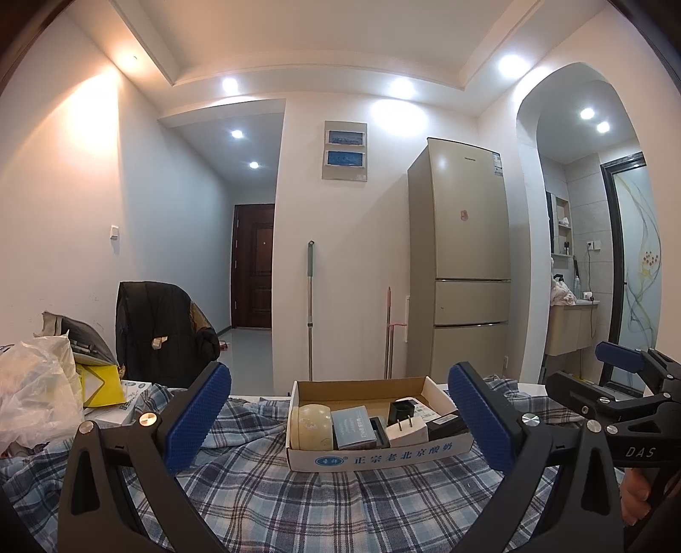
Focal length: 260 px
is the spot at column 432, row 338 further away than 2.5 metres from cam nope
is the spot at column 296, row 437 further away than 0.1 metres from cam yep
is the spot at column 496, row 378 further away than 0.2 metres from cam yep
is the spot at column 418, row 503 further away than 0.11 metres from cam yep
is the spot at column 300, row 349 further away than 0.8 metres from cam yep
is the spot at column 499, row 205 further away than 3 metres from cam nope
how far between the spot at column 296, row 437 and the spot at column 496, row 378 It comes to 0.42 metres.
